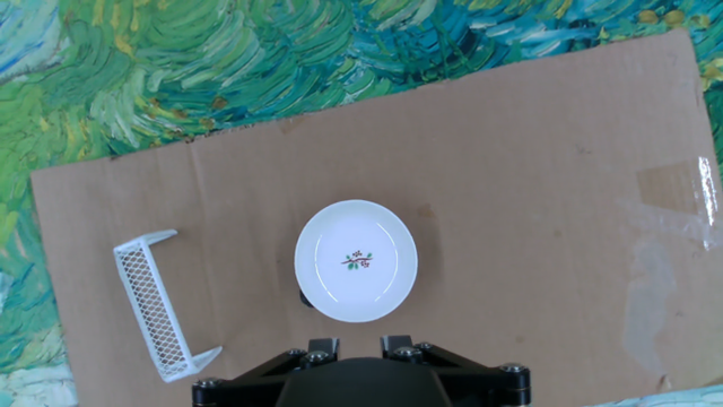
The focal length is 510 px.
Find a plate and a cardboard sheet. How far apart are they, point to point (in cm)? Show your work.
Plate: pixel (355, 259), depth ≈ 43.4 cm
Cardboard sheet: pixel (508, 154), depth ≈ 43.2 cm
Gap across the image ≈ 15.8 cm
Depth gap = 43.4 - 43.2 = 0.2 cm
Total distance = √(gap across the image² + depth gap²) = √(15.8² + 0.2²) = 15.8 cm
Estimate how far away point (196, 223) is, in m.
0.456
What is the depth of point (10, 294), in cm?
47.5
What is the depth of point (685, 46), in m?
0.418
